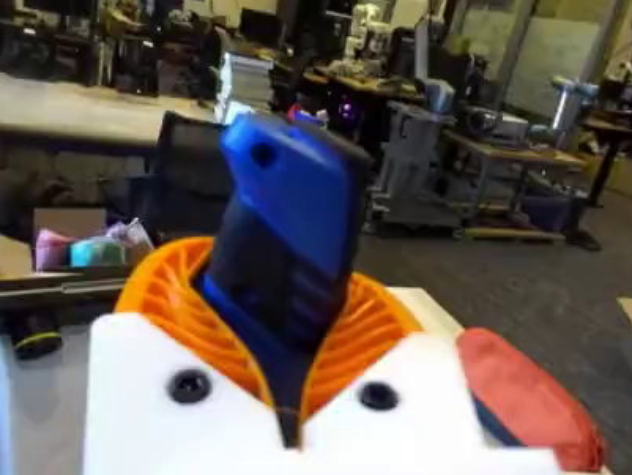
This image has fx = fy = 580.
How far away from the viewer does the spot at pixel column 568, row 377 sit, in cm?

292.0 cm

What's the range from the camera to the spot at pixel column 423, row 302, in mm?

1074 mm

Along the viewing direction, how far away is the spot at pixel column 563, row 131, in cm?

473.0 cm

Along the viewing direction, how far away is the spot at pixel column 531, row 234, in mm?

4839 mm

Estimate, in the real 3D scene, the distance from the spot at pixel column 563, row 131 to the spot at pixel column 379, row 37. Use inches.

66.4 in

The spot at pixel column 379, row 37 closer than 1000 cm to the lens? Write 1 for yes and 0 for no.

1

